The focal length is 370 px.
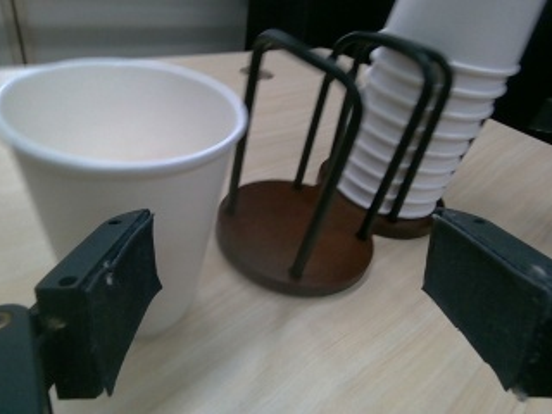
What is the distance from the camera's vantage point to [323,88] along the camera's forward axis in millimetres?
245

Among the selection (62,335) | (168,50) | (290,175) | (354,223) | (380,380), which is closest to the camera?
(62,335)

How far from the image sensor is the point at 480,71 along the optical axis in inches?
8.52

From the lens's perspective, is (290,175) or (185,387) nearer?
(185,387)

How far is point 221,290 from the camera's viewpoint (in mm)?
210

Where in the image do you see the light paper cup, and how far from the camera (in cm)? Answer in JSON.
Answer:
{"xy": [118, 173], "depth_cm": 10.4}

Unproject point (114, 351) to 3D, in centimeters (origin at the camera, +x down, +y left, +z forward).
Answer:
(2.8, 3.1, 7.0)

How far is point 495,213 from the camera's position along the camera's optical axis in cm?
34.6

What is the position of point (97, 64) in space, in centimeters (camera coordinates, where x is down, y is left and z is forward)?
(-6.3, 7.9, 16.0)

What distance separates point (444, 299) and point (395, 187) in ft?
0.600

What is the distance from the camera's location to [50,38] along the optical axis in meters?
1.226

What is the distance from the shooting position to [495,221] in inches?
13.12

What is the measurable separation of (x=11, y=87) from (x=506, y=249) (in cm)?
15.7

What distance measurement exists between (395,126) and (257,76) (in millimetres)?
106

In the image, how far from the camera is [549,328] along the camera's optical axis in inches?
2.62

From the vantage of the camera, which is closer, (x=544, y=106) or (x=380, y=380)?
(x=380, y=380)

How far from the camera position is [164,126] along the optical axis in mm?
179

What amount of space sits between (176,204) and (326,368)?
117 mm
